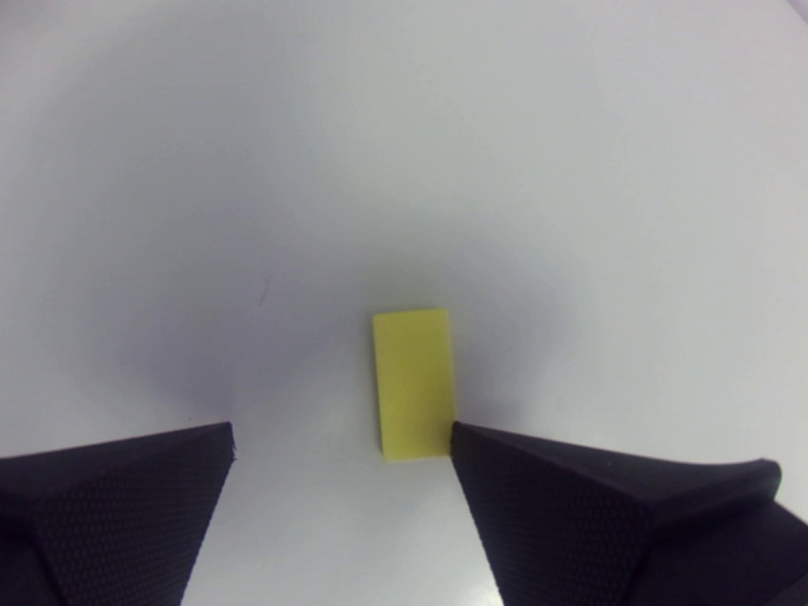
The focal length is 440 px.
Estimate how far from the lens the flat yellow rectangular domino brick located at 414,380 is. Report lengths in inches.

4.6 inches

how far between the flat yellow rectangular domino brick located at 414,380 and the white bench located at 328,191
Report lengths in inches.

2.5 inches

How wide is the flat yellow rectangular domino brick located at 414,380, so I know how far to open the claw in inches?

0.8 inches

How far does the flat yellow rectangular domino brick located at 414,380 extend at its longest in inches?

1.6 inches

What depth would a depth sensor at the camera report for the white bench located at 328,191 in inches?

5.1 inches

